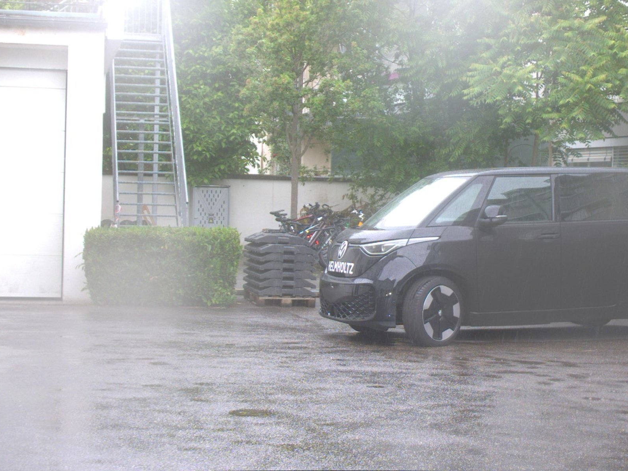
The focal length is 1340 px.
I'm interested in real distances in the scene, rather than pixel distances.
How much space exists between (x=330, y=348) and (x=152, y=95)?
1804cm

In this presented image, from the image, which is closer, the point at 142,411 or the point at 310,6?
the point at 142,411

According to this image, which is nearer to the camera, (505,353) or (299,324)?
(505,353)

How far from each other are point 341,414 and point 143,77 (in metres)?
21.9

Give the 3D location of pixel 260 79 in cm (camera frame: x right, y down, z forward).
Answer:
(-104, -299, 2590)

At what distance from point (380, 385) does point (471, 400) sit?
840 mm

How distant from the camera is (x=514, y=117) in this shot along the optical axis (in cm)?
2458

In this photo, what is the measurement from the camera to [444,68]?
85.6 ft

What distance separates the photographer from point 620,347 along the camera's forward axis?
545 inches

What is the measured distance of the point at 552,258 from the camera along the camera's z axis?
558 inches

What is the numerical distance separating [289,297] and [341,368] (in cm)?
718

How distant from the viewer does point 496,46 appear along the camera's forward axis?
84.7ft

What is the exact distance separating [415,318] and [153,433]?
20.6ft

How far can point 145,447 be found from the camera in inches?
297

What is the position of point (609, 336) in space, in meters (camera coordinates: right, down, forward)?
(3.29, 1.12, 14.98)

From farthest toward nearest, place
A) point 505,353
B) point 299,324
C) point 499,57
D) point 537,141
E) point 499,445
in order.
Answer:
point 537,141 > point 499,57 > point 299,324 > point 505,353 > point 499,445

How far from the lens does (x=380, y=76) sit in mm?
27639

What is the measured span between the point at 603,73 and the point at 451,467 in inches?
693

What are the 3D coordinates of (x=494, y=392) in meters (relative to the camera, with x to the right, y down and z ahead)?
(1.40, 1.21, 10.41)

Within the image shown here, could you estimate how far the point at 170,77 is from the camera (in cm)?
2793

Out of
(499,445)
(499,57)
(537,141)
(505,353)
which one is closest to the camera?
(499,445)

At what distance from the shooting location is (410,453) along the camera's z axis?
7751 mm

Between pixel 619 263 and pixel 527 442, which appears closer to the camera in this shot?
pixel 527 442
